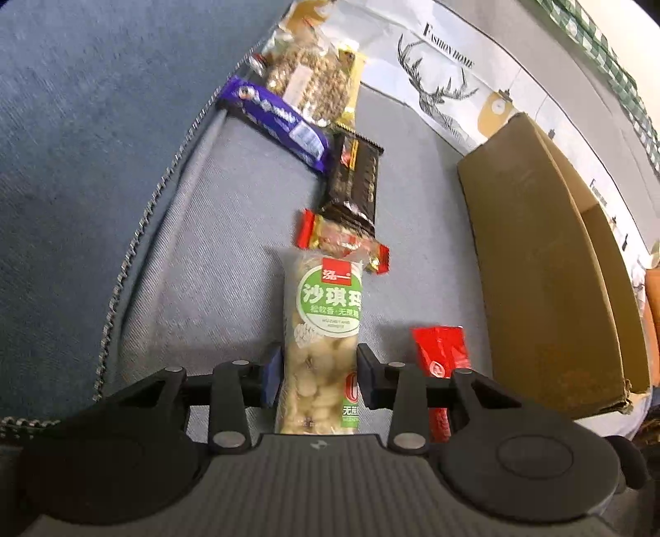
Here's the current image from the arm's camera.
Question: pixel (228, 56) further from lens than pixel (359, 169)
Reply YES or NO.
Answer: NO

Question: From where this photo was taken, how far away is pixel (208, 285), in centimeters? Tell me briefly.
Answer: 16.9 centimeters or so.

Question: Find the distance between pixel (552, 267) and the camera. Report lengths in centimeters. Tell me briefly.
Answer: Roughly 21.4 centimeters.

